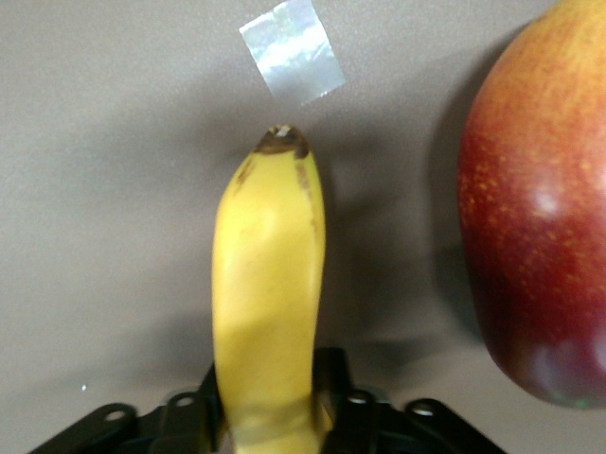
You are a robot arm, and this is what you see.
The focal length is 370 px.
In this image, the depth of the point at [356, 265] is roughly 5.6 inches.
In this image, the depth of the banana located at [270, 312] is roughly 4.1 inches.
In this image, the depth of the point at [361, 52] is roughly 4.6 inches.
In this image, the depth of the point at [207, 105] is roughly 4.8 inches.
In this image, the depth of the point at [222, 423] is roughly 5.0 inches.
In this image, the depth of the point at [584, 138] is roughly 3.1 inches.
